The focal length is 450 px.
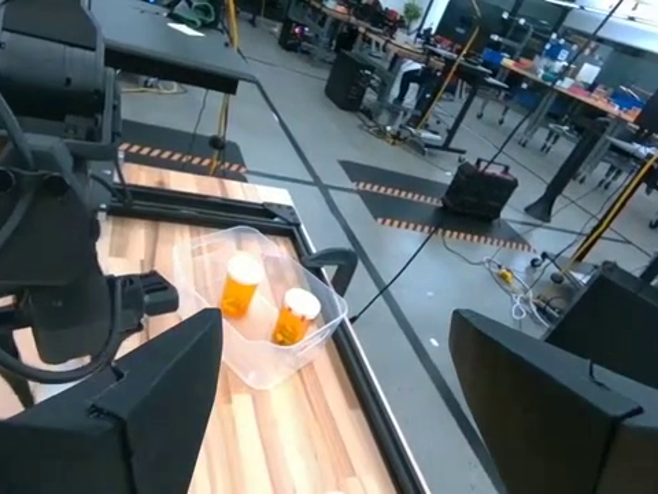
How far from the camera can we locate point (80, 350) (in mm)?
265

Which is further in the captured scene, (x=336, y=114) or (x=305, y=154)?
(x=336, y=114)

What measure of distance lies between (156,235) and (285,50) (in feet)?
21.14

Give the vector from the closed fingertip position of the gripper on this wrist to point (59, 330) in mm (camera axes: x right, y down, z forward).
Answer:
(-163, 30, 143)

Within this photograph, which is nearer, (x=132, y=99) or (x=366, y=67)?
(x=132, y=99)

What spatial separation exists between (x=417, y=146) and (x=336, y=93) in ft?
3.89

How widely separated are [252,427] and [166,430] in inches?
16.51

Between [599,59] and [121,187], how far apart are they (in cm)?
568.8

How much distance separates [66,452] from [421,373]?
1.98 metres

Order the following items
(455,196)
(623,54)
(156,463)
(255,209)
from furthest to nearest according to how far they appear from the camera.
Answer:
(623,54) > (455,196) > (255,209) > (156,463)

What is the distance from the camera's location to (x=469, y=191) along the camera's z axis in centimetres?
349.9

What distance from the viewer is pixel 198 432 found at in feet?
0.29

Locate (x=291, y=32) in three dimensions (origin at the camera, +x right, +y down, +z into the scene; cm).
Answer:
(-53.0, -297.0, 613.0)

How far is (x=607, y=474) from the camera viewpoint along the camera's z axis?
0.06 meters

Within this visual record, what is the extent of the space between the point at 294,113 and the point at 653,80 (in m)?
3.57

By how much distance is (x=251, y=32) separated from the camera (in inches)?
253.31

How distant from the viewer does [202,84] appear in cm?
105.2

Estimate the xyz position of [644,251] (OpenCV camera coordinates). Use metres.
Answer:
(2.827, 0.043, 4.160)

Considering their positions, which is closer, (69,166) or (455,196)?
(69,166)

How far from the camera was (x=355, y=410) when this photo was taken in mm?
522

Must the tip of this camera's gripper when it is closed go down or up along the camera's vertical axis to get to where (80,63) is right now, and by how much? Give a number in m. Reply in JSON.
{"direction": "up", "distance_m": 0.126}

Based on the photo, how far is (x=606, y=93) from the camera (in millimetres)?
4710

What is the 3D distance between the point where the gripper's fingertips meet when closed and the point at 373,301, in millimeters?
2103

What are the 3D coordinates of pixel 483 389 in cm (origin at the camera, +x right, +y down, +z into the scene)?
(3.2, 2.9, 9.4)

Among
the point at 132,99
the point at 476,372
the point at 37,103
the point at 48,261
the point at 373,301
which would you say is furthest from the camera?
the point at 132,99

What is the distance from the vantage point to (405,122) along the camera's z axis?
194.96 inches

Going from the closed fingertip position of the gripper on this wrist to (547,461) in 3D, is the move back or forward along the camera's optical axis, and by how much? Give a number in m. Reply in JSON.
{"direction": "back", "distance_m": 0.035}
